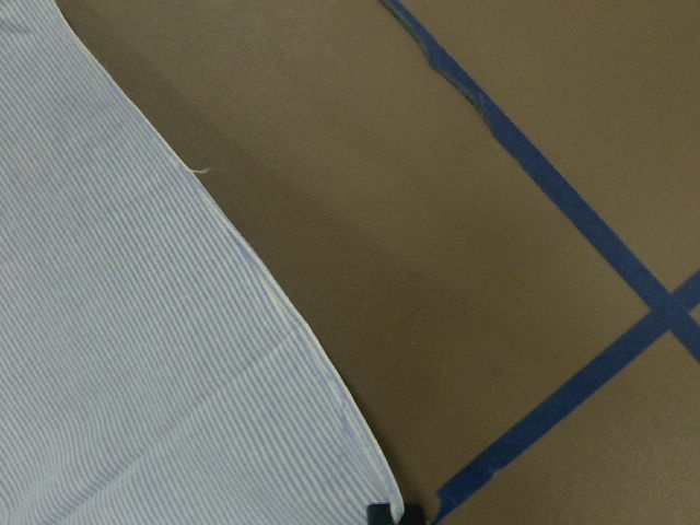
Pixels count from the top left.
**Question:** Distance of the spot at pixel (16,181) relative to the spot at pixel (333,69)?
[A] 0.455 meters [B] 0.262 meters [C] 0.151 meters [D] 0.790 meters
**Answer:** C

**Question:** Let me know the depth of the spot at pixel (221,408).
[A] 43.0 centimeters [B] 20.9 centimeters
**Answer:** B

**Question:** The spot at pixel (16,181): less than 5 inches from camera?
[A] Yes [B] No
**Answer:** B

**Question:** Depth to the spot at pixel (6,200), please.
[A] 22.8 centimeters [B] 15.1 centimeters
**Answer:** A

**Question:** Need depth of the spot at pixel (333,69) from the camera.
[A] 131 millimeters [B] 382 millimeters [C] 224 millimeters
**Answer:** C

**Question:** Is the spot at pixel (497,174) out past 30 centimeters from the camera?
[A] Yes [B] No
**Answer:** B

